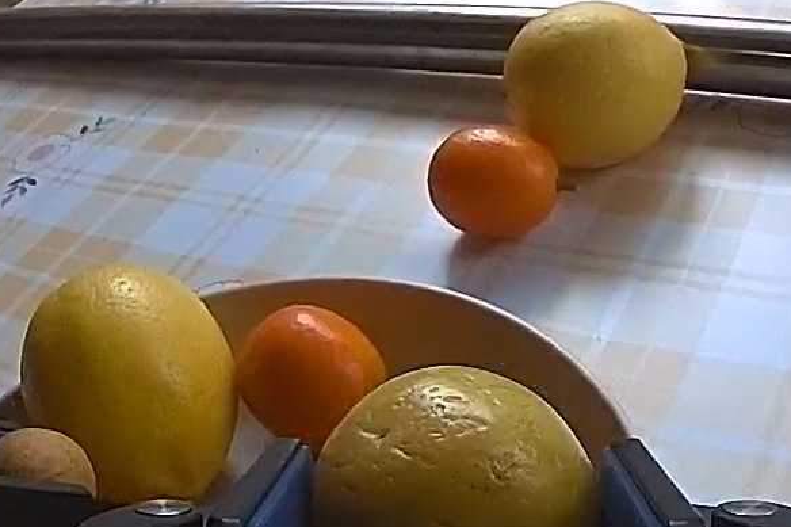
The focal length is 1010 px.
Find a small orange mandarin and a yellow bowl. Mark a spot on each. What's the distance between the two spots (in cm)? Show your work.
Small orange mandarin: pixel (304, 365), depth ≈ 24.7 cm
Yellow bowl: pixel (424, 328), depth ≈ 26.6 cm
Difference in the image plane ≈ 3.0 cm
Depth difference = 26.6 − 24.7 = 1.9 cm
Straight-line distance = √(difference in the image plane² + depth difference²) = √(3.0² + 1.9²) = 3.6 cm
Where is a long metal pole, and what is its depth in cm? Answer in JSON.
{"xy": [748, 58], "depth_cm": 34.7}
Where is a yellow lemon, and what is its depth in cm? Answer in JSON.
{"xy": [123, 358], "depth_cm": 23.2}
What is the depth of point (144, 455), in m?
0.231
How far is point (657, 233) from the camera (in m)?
0.313
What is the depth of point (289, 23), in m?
0.443
